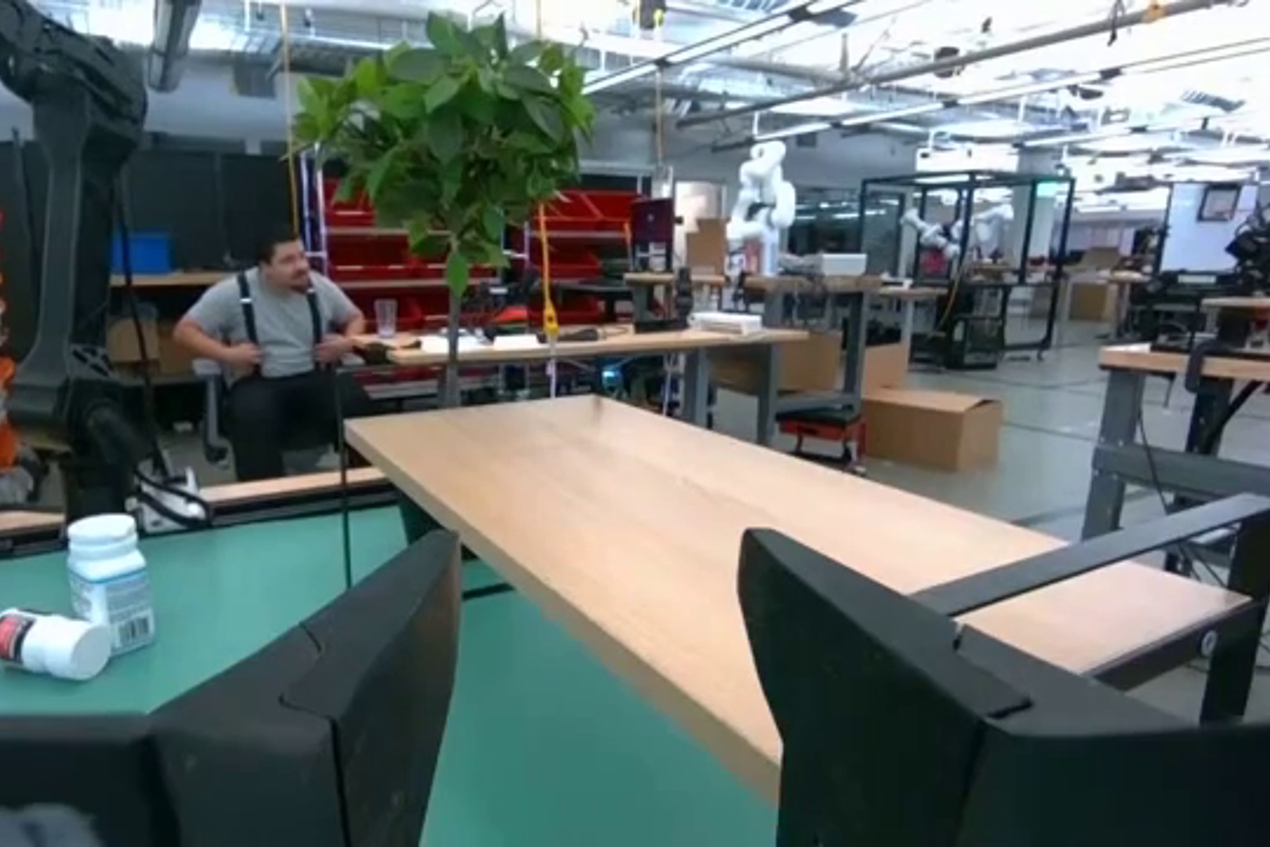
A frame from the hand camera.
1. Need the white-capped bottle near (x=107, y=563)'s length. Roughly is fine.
It's about 9 centimeters long.
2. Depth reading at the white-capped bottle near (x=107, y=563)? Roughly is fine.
Its depth is about 47 centimeters.
